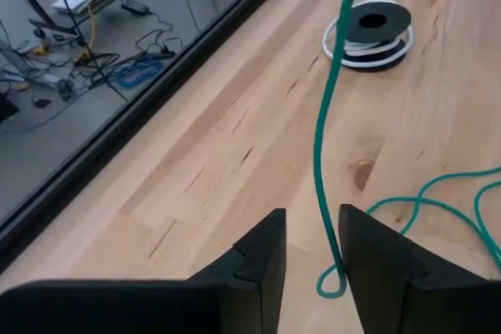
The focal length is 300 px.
* **end effector tip to the spool distance (millimetres):** 221
